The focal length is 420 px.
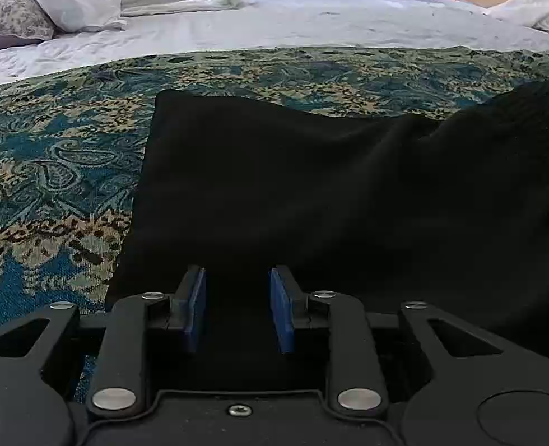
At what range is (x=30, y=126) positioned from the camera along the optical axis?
1.185 feet

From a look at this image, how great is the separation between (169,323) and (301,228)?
115mm

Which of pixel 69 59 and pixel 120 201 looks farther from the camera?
pixel 69 59

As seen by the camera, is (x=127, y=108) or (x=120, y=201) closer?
(x=120, y=201)

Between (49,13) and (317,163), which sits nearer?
(317,163)

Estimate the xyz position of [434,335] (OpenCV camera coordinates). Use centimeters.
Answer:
(3.5, 2.5, 8.4)

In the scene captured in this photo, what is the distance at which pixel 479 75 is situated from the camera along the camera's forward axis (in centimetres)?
52.4

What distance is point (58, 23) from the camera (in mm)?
881

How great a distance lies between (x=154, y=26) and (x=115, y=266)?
0.838 meters

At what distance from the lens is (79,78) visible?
47.5 cm

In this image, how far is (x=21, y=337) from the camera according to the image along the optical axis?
0.253ft

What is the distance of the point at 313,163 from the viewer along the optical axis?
241mm

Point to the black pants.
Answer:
(354,182)

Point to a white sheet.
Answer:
(298, 20)

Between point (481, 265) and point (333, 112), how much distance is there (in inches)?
9.12

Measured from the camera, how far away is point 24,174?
0.277 meters

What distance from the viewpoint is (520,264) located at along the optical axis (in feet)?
0.599

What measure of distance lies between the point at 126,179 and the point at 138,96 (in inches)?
7.32

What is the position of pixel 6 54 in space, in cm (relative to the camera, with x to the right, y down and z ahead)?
(-58.9, -35.9, 72.8)
